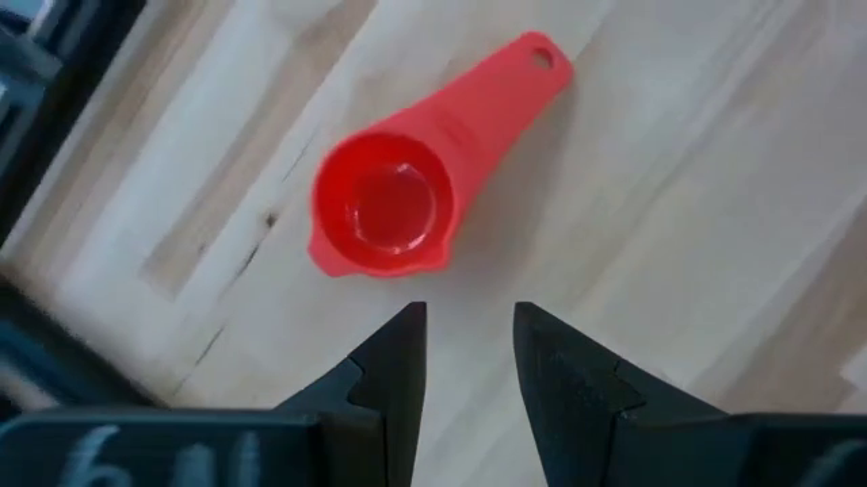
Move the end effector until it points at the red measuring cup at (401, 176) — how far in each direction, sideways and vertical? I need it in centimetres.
2.6 cm to the left, 1.8 cm up.

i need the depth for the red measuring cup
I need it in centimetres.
19.9 cm.

